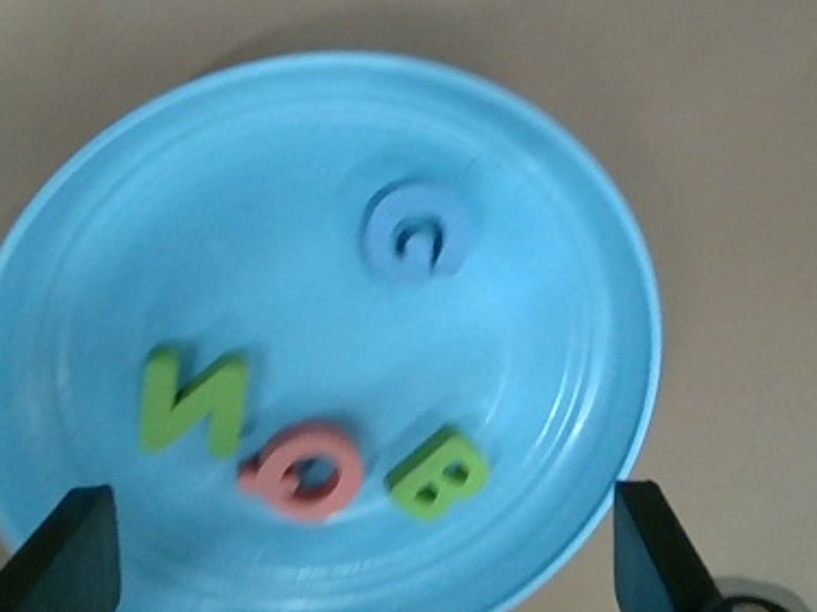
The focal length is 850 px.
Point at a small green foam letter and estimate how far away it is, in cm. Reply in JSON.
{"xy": [214, 397], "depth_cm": 24.8}
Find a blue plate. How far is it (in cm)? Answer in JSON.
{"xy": [214, 227], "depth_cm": 24.1}
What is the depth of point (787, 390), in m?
0.306
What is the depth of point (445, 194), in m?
0.250
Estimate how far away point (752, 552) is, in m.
0.326
